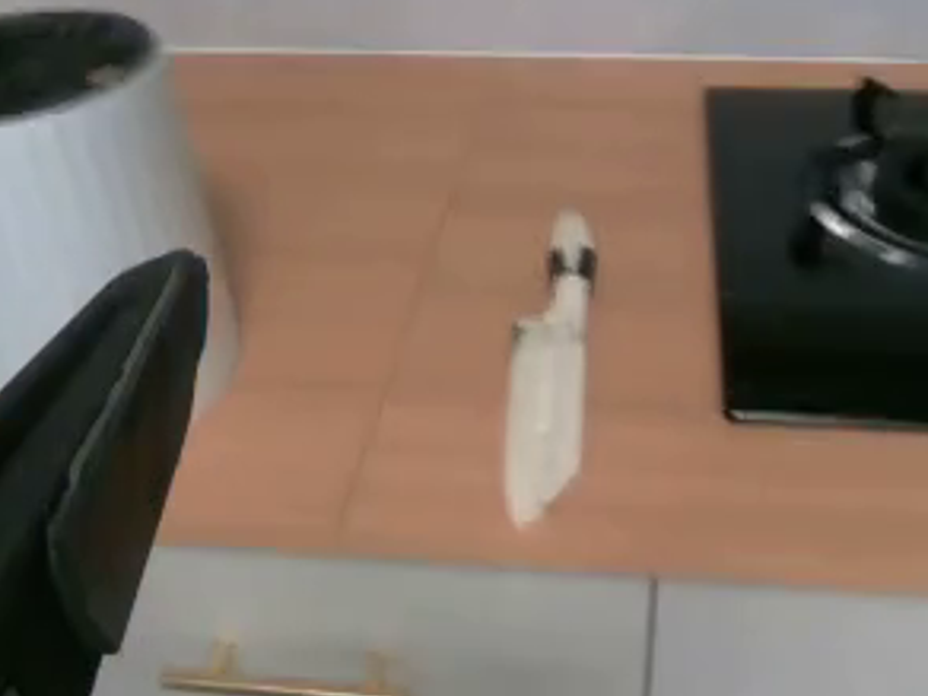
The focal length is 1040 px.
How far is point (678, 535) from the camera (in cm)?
49.5
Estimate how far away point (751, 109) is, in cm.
83.2
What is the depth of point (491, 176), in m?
0.767
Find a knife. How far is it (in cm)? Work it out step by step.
Location: (545, 354)
Opposite edges: (509, 366), (585, 371)
Span in pixels = √((585 - 509)² + (371 - 366)²) = 76 px
Real span ≈ 4.2 cm
Depth = focal length × real span / span in pixels = 1040 × 4.2 / 76 = 57.5 cm
